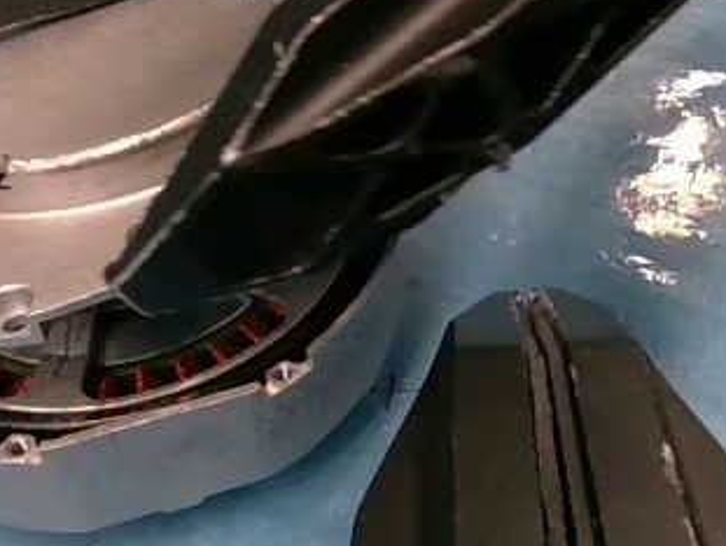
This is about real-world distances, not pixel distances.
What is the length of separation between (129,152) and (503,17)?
0.194ft

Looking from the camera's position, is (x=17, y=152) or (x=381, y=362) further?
(x=381, y=362)

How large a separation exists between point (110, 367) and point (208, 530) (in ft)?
0.12

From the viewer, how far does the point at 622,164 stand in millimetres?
197

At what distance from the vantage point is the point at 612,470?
2.70 inches

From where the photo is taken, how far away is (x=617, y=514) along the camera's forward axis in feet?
0.21

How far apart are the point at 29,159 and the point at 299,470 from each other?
6.8cm

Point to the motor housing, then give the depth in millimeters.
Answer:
[136,439], 124 millimeters

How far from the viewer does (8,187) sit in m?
0.12

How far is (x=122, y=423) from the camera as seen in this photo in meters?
0.12

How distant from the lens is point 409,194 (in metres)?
0.09

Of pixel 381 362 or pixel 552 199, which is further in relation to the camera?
pixel 552 199

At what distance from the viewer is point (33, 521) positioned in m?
0.14

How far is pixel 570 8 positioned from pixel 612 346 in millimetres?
32

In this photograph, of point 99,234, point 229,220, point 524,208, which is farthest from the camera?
point 524,208

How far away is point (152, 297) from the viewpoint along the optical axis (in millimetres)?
96

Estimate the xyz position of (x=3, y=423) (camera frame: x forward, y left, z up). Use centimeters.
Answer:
(12.4, 4.6, -1.9)

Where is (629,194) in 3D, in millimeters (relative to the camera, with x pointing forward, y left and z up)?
(192, -57, 17)
